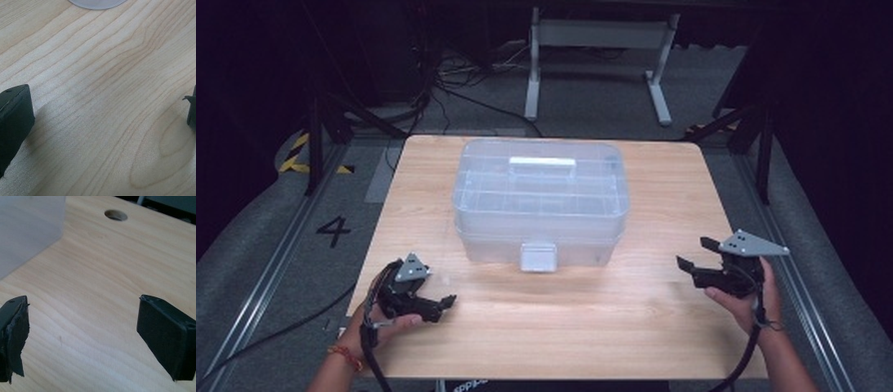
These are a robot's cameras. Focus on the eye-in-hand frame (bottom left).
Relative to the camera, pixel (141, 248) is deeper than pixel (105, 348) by 13.0 centimeters.
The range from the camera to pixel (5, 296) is 19.7 centimeters.
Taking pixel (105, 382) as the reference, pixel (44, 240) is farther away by 8.8 centimeters.
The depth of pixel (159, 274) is 28.2 centimeters.
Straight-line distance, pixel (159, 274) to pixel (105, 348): 15.1 centimeters.
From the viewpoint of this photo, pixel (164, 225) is 38.6 centimeters away.
